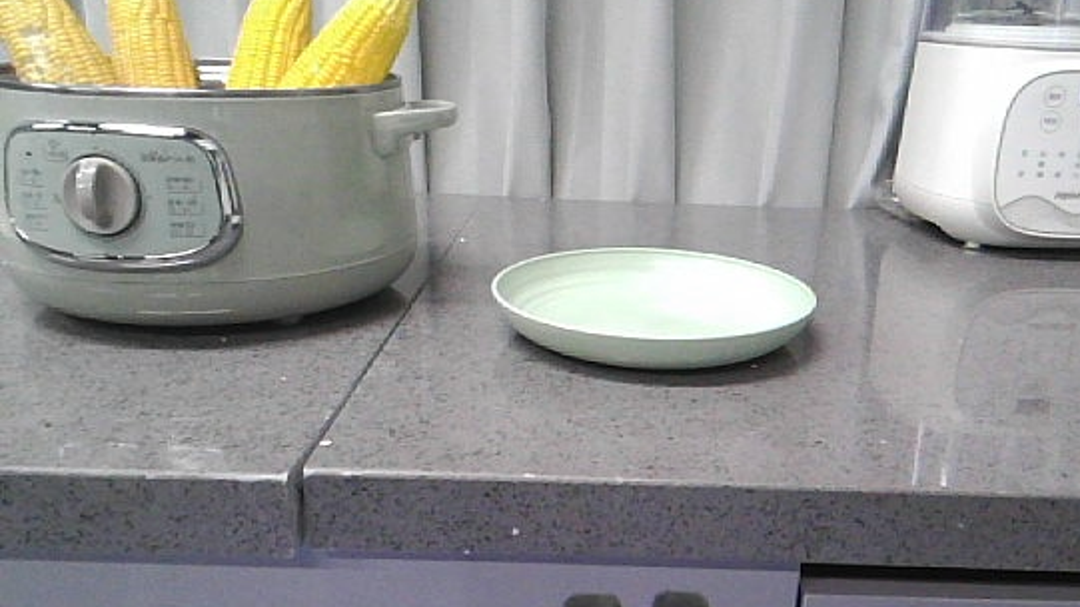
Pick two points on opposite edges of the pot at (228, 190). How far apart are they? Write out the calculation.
Real size: about 12.3 cm
Edges: (228, 90), (228, 322)
Apparent size = 322 - 90 = 232 px
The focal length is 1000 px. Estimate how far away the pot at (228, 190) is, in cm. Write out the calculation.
Distance = focal length * real size / apparent size = 1000 * 12.3 / 232 = 53.0 cm
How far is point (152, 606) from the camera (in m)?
0.457
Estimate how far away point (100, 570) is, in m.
0.448
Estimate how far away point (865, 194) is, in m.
1.019
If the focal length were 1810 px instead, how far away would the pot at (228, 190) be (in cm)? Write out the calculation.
Distance = focal length * real size / apparent size = 1810 * 12.3 / 232 = 96.0 cm
